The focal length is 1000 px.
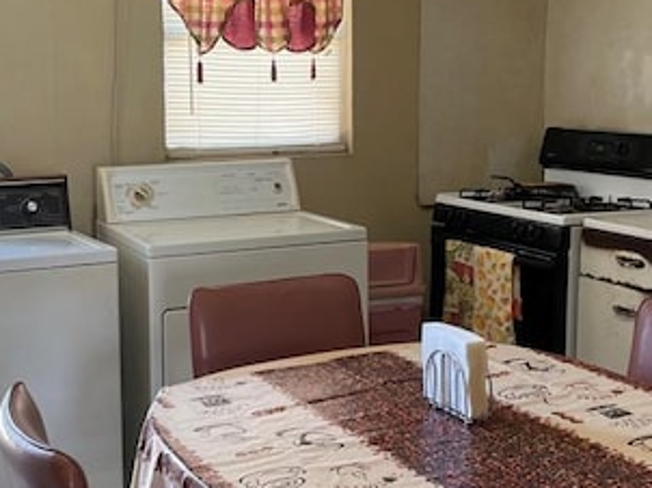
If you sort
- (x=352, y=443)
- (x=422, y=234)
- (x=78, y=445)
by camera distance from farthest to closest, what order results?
1. (x=422, y=234)
2. (x=78, y=445)
3. (x=352, y=443)

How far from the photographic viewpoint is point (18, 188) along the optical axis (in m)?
3.26

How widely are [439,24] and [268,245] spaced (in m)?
1.46

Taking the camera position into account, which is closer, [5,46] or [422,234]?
[5,46]

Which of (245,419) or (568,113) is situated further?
(568,113)

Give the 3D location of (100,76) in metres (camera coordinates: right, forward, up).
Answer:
(-0.80, 3.50, 0.60)

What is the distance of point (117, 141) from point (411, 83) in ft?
4.07

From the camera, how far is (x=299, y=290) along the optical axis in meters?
2.47

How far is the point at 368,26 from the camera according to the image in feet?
12.9

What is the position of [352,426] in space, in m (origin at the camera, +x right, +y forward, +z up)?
(0.05, 1.86, -0.33)

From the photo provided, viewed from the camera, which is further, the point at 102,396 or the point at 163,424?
the point at 102,396

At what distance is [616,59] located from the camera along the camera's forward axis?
400 centimetres

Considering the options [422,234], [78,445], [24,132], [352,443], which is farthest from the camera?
[422,234]

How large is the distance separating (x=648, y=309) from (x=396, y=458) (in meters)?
0.87

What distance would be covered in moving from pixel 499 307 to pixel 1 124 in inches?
74.4

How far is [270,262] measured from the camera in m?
3.13

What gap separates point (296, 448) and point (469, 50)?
2746 millimetres

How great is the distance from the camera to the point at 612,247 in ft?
11.1

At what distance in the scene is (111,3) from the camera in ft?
11.4

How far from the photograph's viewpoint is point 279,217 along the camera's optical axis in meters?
3.63

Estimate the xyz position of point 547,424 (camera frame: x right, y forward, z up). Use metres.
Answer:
(0.41, 1.88, -0.33)

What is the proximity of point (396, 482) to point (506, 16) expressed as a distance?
3002mm

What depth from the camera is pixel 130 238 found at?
314 centimetres
